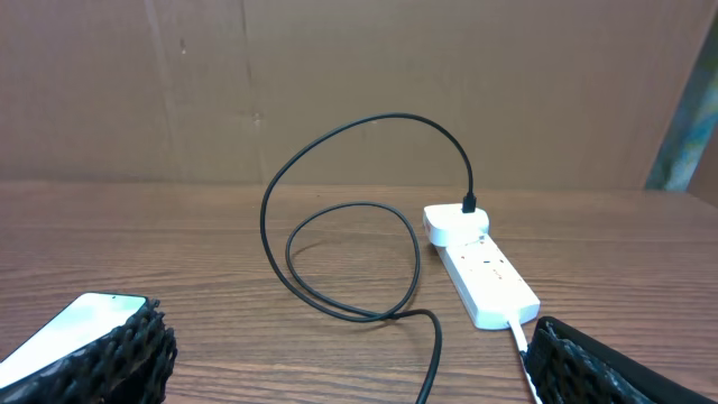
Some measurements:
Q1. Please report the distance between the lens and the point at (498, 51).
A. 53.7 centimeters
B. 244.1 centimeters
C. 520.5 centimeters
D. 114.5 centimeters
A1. A

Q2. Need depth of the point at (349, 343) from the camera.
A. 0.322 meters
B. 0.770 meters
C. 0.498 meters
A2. A

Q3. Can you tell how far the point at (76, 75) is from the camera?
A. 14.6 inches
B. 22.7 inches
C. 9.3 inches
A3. B

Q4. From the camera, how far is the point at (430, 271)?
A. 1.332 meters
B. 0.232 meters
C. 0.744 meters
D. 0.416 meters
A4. D

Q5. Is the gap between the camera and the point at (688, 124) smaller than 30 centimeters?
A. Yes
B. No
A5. B

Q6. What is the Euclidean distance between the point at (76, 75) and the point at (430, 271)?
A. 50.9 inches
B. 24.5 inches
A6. B

